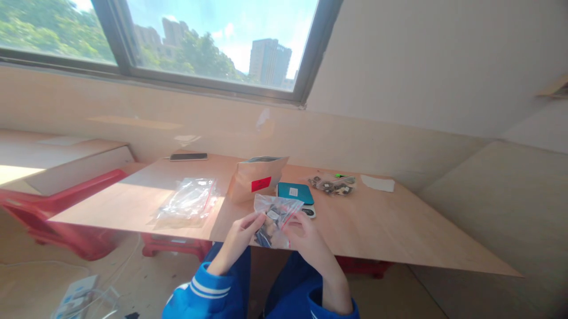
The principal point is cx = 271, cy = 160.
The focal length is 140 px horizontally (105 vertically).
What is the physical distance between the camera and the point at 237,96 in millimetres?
597

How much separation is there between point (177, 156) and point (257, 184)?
0.492 metres

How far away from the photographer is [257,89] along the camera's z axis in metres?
0.586

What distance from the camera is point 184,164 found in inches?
25.72

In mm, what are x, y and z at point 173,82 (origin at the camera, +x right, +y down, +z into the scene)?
(-400, -427, 581)

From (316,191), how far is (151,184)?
0.630 m

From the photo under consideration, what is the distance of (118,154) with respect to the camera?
0.724 meters

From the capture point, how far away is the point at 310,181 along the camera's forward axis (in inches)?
24.88

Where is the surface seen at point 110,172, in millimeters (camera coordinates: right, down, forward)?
(-789, 81, 696)

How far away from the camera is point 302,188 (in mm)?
564

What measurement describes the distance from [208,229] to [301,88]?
72.4 cm

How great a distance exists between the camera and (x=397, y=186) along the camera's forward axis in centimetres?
71.2

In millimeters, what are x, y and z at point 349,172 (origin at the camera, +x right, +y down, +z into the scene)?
(439, 89, 789)

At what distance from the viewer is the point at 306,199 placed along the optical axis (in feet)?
1.632

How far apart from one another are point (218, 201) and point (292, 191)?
267 mm

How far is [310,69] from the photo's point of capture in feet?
1.733
